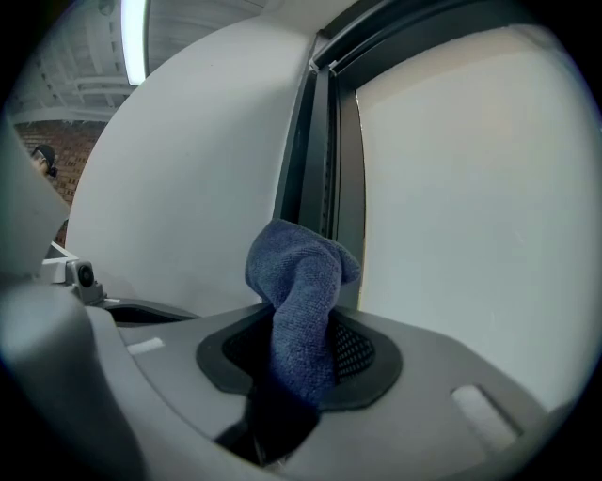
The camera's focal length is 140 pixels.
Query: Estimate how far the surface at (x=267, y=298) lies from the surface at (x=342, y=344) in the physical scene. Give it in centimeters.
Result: 6.1
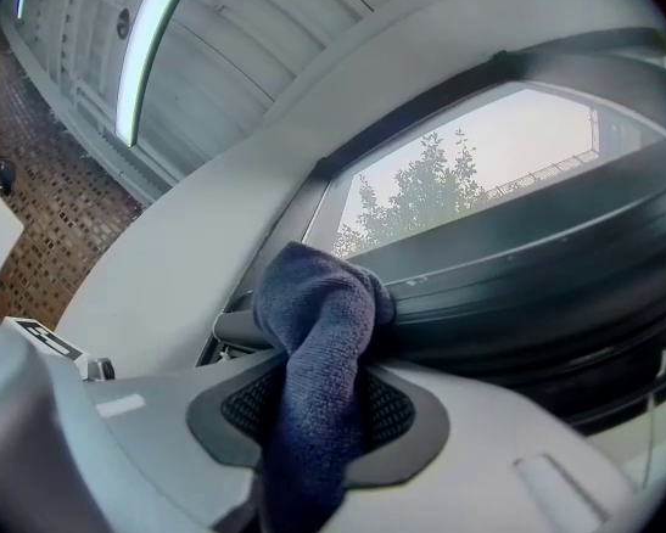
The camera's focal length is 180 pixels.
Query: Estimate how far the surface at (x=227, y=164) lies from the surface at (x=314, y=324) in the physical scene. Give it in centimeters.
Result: 59.3
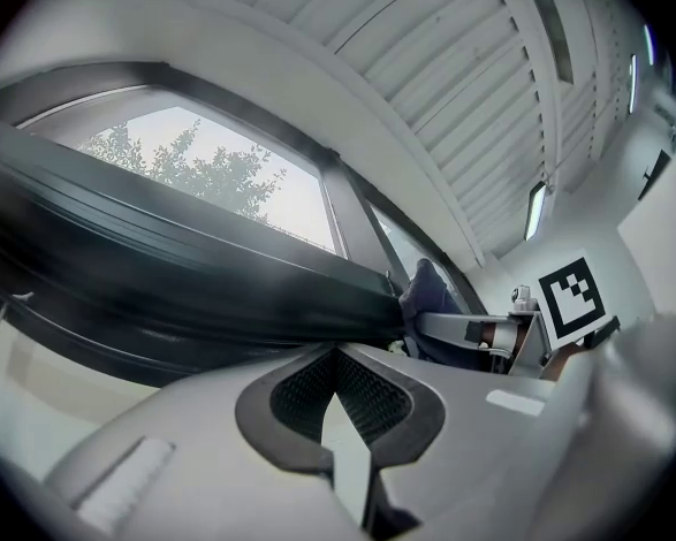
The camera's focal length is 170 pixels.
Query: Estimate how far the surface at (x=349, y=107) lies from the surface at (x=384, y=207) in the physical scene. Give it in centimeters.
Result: 63.9
